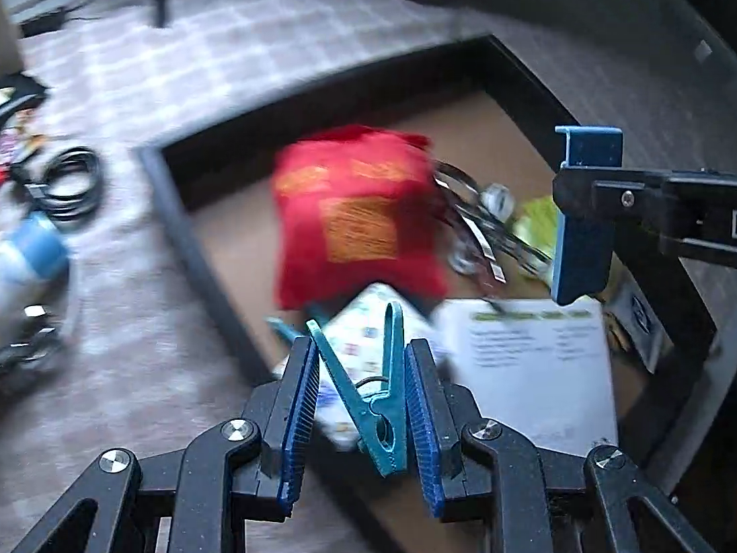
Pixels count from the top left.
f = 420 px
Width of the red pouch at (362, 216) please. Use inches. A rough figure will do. Roughly 4 in
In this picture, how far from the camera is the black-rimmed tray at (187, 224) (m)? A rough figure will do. Roughly 0.21 m
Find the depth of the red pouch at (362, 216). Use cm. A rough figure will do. Roughly 23 cm
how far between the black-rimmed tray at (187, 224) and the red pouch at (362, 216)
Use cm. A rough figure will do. Roughly 10 cm
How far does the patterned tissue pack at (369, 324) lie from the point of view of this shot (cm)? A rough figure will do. Roughly 21 cm
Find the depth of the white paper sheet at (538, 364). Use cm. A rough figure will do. Roughly 23 cm
